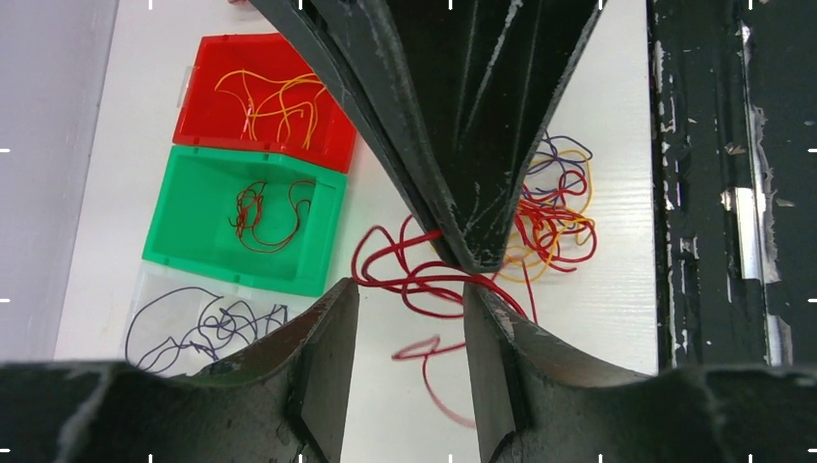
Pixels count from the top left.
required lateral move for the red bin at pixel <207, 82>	left
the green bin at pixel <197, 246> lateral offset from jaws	0.233m left
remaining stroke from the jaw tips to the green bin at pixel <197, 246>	0.196m
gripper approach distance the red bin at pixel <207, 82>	0.323m
